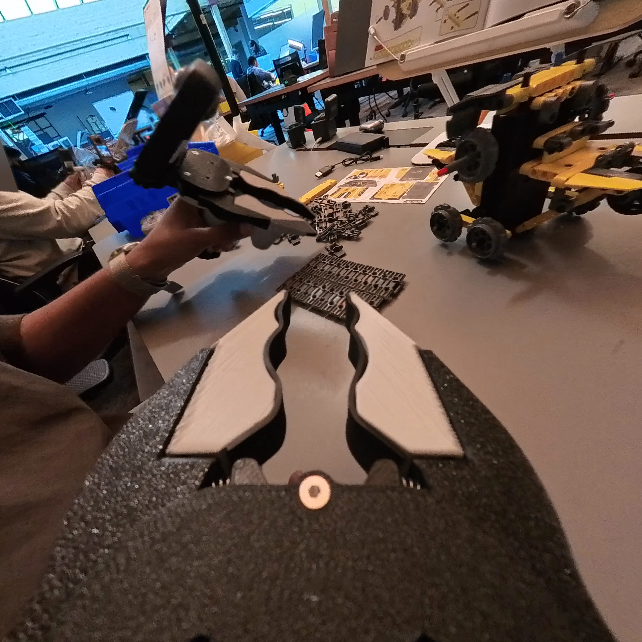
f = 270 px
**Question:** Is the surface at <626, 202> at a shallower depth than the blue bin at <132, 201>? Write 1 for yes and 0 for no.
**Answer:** 1

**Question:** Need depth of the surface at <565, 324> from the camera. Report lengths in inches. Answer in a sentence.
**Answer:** The camera sees the surface at <565, 324> at a depth of 7.5 inches.

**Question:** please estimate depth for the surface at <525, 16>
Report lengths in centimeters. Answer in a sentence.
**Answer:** The surface at <525, 16> lies at roughly 27.3 centimeters from the camera.

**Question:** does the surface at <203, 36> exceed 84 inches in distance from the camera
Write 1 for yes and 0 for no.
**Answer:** 0

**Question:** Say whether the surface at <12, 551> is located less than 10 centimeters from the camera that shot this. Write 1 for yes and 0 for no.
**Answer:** 0

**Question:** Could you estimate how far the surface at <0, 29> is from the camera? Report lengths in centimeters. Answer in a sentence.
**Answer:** Measured from the camera, the surface at <0, 29> is 400.7 centimeters away.

